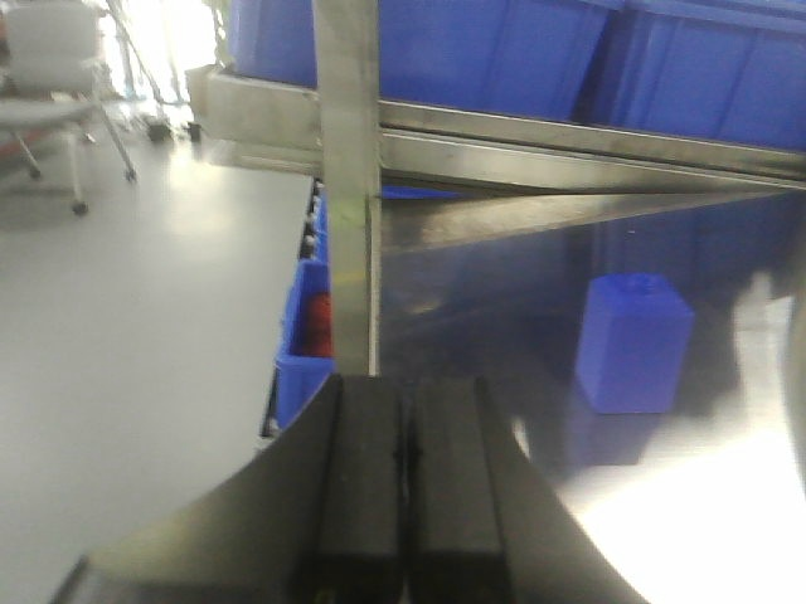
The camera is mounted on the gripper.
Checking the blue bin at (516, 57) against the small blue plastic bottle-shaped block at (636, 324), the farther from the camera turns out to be the blue bin.
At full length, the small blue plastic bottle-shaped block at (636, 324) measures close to 81 mm.
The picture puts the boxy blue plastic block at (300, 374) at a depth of 947 mm.
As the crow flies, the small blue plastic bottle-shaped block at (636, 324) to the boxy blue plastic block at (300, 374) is 679 mm.
